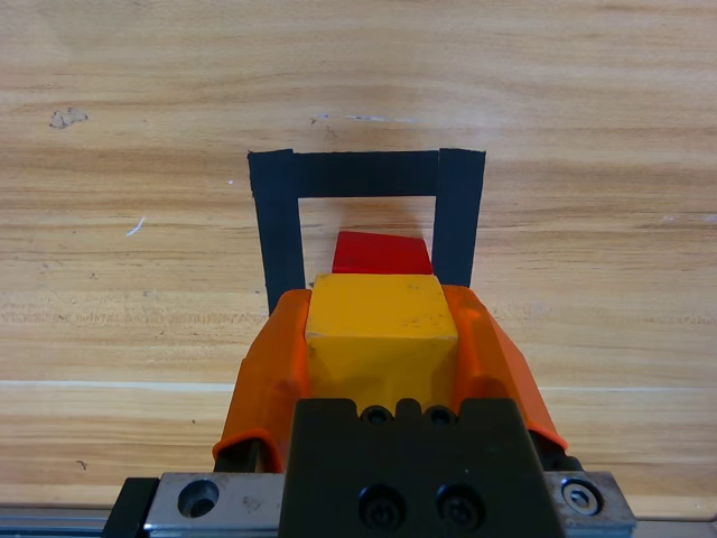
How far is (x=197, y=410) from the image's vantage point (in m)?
0.262

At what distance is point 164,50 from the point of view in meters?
0.173

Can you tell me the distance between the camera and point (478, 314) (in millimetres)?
121

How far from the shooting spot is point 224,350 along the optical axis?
0.789 feet

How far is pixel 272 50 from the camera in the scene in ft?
0.563

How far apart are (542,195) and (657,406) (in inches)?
5.99

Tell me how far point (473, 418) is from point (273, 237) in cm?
15.0

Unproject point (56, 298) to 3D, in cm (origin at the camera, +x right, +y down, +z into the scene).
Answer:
(-15.8, 1.1, 22.8)

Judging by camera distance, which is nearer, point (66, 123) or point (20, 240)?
point (66, 123)

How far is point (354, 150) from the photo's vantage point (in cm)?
18.8

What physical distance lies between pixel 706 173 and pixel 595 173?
0.155 ft

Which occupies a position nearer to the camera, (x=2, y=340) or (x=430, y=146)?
(x=430, y=146)

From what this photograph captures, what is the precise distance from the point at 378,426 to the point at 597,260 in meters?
0.176

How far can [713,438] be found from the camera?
0.853 feet

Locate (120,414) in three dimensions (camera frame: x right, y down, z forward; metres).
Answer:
(-0.145, 0.083, 0.265)

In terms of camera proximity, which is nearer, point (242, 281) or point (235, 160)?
point (235, 160)

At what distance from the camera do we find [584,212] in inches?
7.78

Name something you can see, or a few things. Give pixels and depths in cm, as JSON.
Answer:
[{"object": "small matte yellow cube", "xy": [381, 325], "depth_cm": 11.8}]
